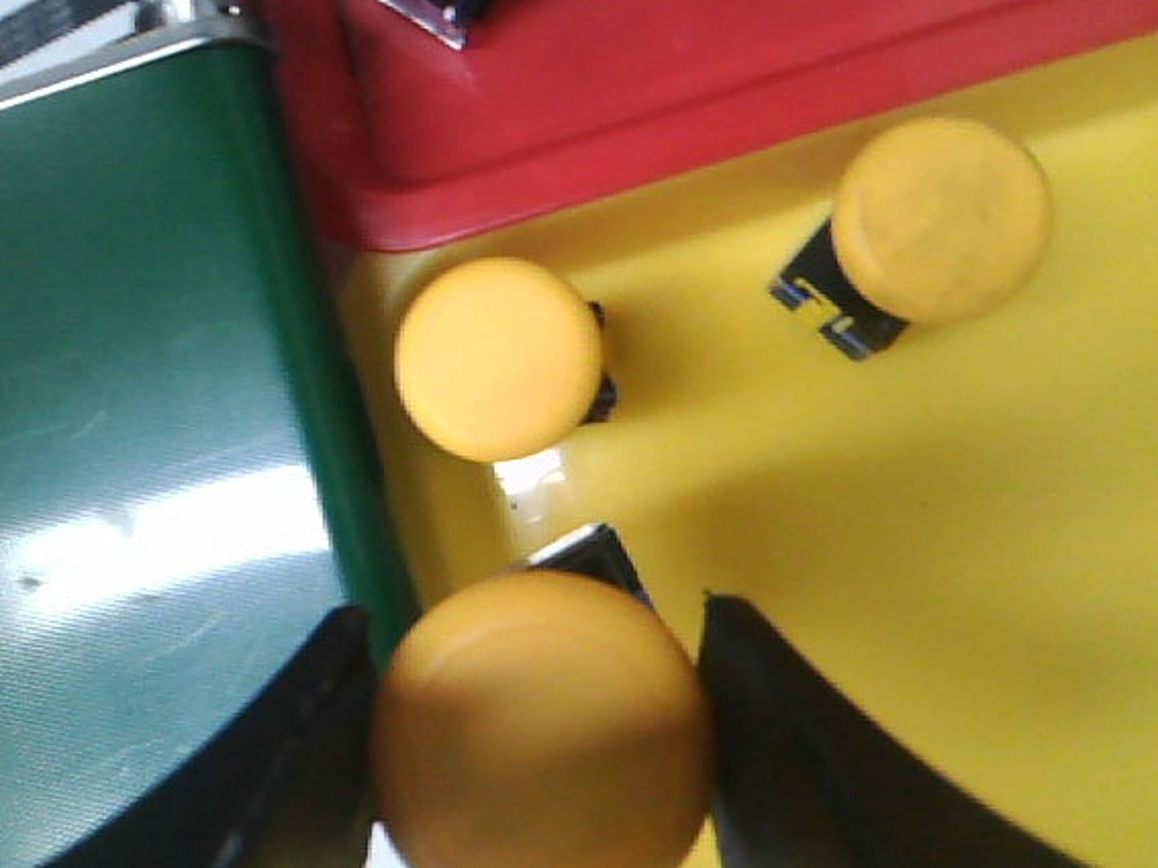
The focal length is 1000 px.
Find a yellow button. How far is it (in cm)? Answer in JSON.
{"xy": [940, 221], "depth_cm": 17.9}
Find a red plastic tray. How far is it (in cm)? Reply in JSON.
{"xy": [613, 74], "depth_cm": 25.9}
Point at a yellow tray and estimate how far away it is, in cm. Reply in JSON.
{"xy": [954, 511], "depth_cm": 24.9}
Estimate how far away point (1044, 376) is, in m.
0.250
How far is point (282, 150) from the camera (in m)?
0.203
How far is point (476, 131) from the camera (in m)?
0.260
